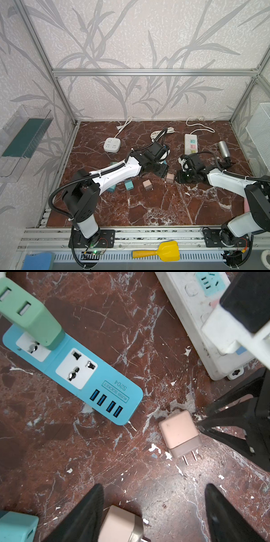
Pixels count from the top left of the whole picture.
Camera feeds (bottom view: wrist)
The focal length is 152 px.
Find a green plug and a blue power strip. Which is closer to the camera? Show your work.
Green plug: at (25, 311), depth ≈ 12.6 cm
Blue power strip: at (84, 377), depth ≈ 17.2 cm
Compare the depths: 12.6 < 17.2
Answer: green plug
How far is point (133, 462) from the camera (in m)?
0.202
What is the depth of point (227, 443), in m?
0.166
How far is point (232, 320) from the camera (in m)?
0.092
